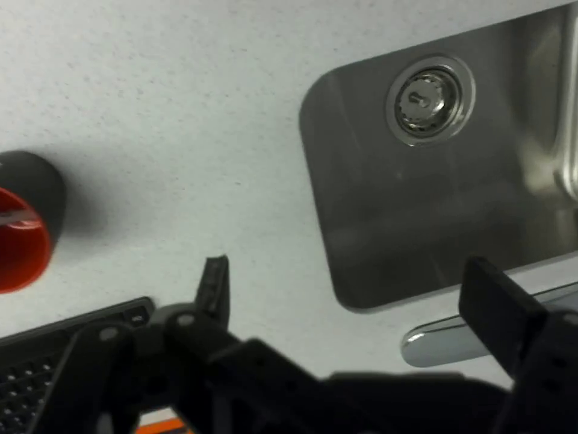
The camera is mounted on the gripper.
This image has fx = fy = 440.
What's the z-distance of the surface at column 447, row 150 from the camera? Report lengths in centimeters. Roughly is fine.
50 centimeters
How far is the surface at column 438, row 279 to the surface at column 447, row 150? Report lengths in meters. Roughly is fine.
0.14 meters
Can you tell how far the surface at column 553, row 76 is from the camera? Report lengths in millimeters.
494 millimeters
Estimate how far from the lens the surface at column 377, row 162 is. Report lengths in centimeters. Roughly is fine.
47 centimeters
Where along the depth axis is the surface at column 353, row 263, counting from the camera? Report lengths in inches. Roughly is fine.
19 inches
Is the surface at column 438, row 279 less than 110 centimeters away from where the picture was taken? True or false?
true
